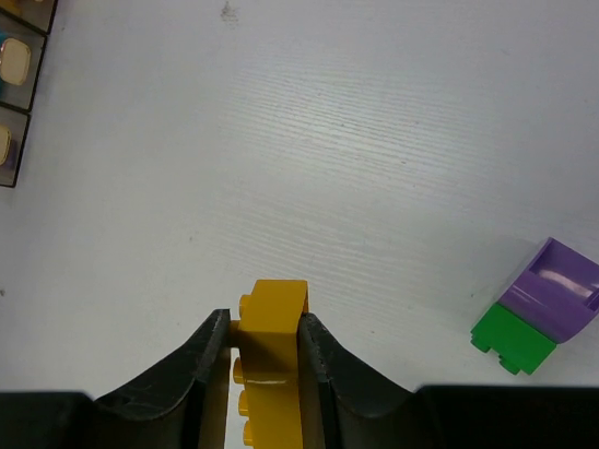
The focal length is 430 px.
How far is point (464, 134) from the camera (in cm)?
25.2
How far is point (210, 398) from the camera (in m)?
0.091
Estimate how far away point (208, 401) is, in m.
0.090
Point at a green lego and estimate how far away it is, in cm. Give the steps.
Pixel: (521, 346)
Edge pixels: (499, 357), (525, 323)
Apparent span = sqrt((525 - 499)^2 + (357 - 323)^2) = 43 px
True span: about 2.0 cm
Depth = focal length * true span / apparent span = 430 * 2.0 / 43 = 20.0 cm
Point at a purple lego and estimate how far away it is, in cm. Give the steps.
Pixel: (563, 288)
Edge pixels: (535, 327), (584, 256)
Apparent span = sqrt((584 - 535)^2 + (327 - 256)^2) = 86 px
True span: about 3.7 cm
Depth = focal length * true span / apparent span = 430 * 3.7 / 86 = 18.5 cm
